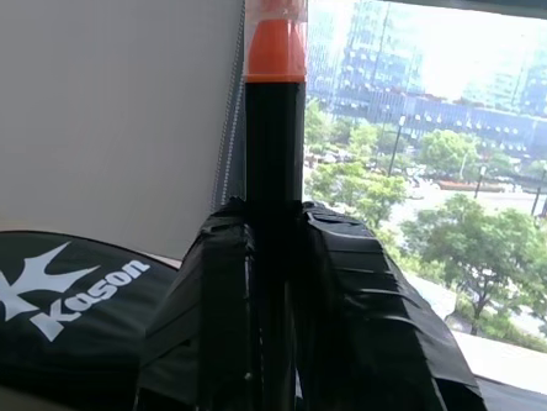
Which lies at the greater depth: point 303,37 or point 426,322? Answer: Point 303,37 is further.
Find the depth of the pen @ 272,131. Roughly is fine. Answer: Maybe 9 cm.
How far is point 361,230 from where the picture was taken? Roughly is fine. Answer: 8 cm or so.
What is the Euclidean distance between point 203,233 and point 361,230? Roughly is fine. Answer: Just about 3 cm.
Can you tell how far point 203,233 is from the camera? Roughly is fine. Answer: Maybe 8 cm.
Give me the depth of point 290,135. Roughly is fine. Answer: 9 cm or so.
As seen in the photo, which lies farther from the camera: point 79,278 or point 281,98? Answer: Point 79,278 is more distant.
Estimate the true distance between point 79,278 and point 290,135. Roughly is fine. Answer: Just about 33 cm.
